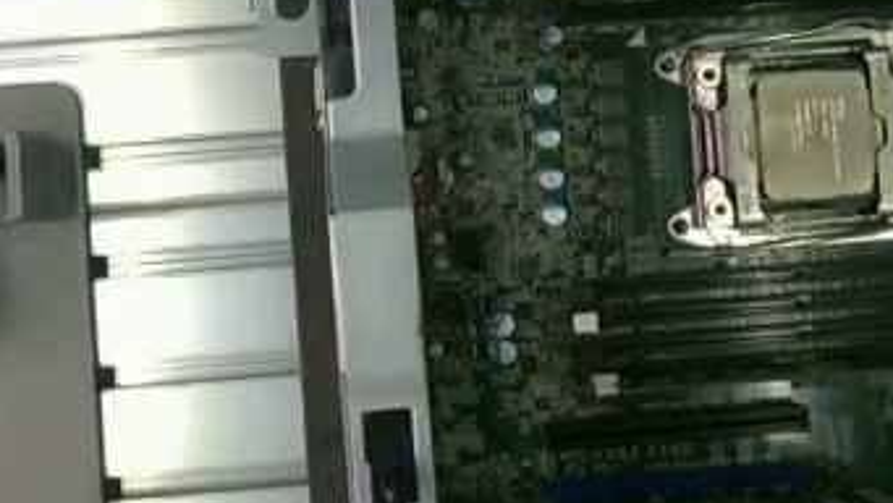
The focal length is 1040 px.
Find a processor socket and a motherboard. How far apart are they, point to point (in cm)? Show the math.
Processor socket: at (810, 119), depth ≈ 35.4 cm
Motherboard: at (810, 200), depth ≈ 35.3 cm
Offset in the image plane ≈ 2.8 cm
Depth offset = 35.4 - 35.3 = 0.1 cm
Total distance = sqrt(offset in the image plane^2 + depth offset^2) = sqrt(2.8^2 + 0.1^2) = 2.8 cm
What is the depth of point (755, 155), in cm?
35.5
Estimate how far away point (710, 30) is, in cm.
36.2
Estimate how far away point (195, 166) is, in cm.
37.5
